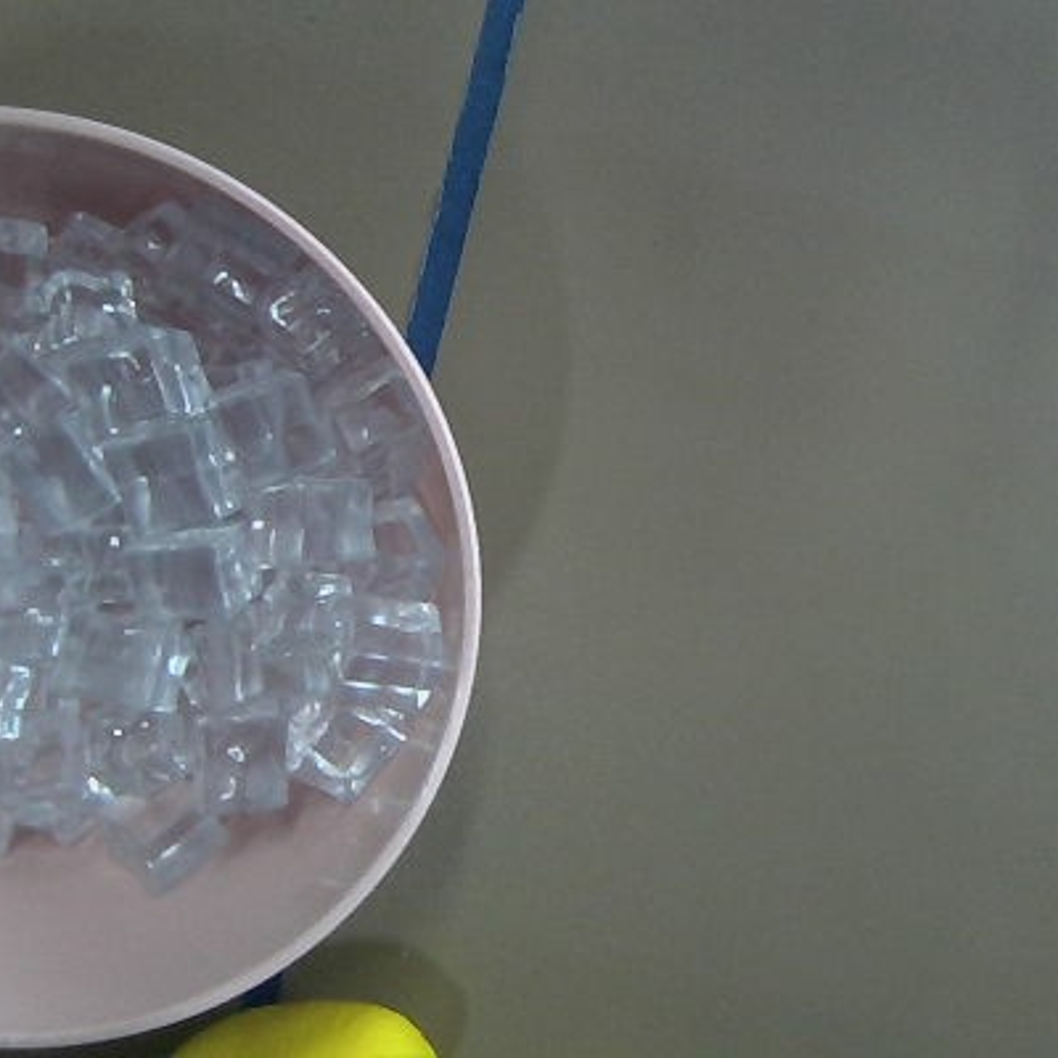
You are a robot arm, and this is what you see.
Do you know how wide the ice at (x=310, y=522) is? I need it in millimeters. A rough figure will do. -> 30
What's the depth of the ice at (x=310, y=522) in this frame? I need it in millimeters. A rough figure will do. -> 295
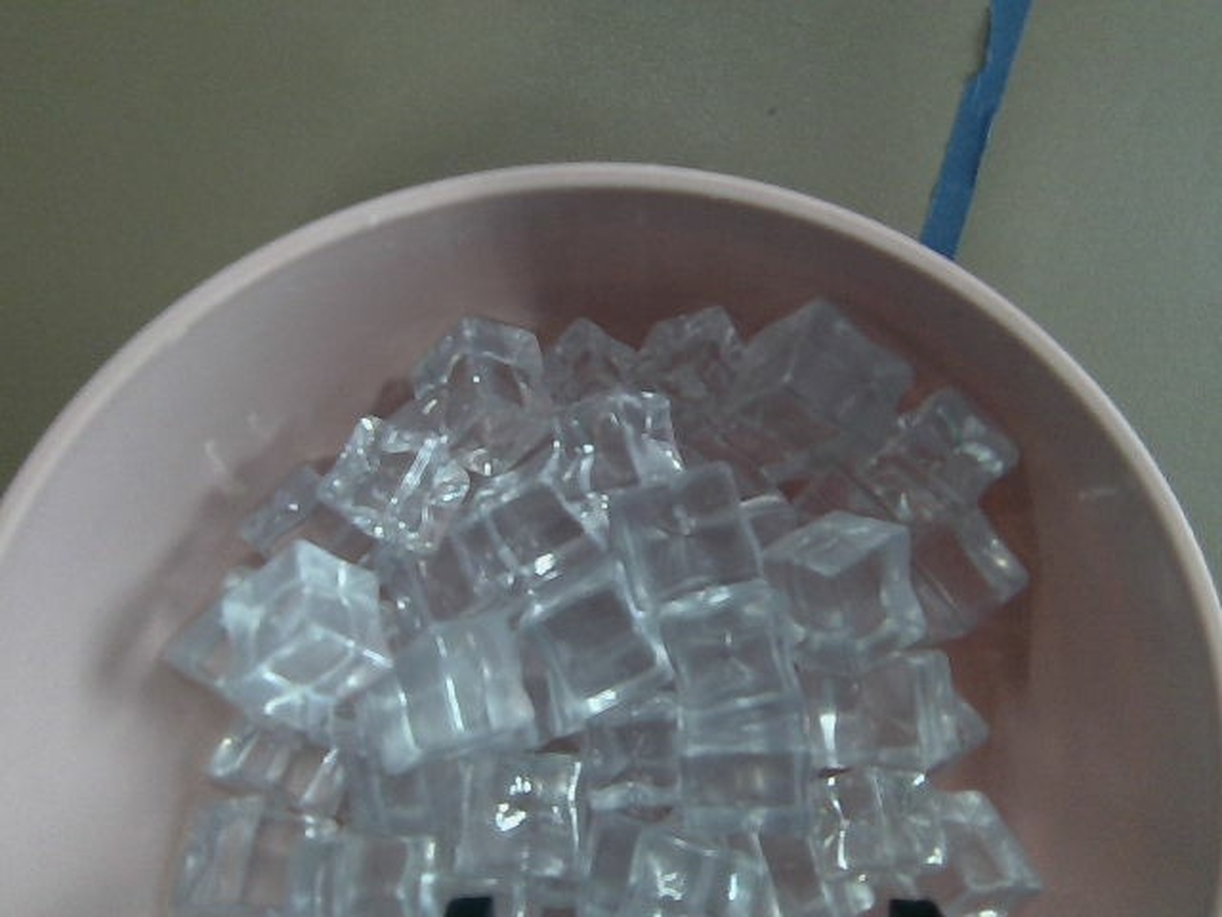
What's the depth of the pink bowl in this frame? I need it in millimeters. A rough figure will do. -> 159
